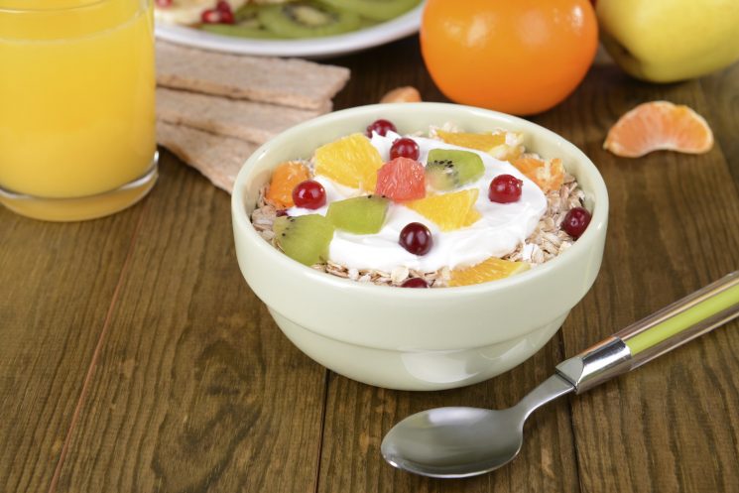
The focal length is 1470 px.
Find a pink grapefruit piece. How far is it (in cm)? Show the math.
Location: (401, 180)
Edge pixels: (377, 181), (425, 180)
Apparent span = √((425 − 377)² + (181 − 180)²) = 48 px
Actual span ≈ 1.6 cm
Depth = focal length × actual span / apparent span = 1470 × 1.6 / 48 = 49.0 cm
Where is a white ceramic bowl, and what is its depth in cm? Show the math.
Location: (416, 314)
Edge pixels: (240, 261), (591, 285)
Apparent span = √((591 − 240)² + (285 − 261)²) = 352 px
Actual span ≈ 11.3 cm
Depth = focal length × actual span / apparent span = 1470 × 11.3 / 352 = 47.2 cm
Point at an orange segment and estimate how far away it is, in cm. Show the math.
Location: (659, 131)
Edge pixels: (608, 134), (709, 128)
Apparent span = √((709 − 608)² + (134 − 128)²) = 101 px
Actual span ≈ 4.4 cm
Depth = focal length × actual span / apparent span = 1470 × 4.4 / 101 = 64.0 cm
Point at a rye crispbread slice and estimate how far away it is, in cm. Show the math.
Location: (248, 76)
Edge pixels: (157, 64), (341, 86)
Apparent span = √((341 − 157)² + (86 − 64)²) = 185 px
Actual span ≈ 8.3 cm
Depth = focal length × actual span / apparent span = 1470 × 8.3 / 185 = 66.0 cm
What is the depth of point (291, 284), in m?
0.468
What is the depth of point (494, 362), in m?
0.481
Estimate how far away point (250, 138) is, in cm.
62.9
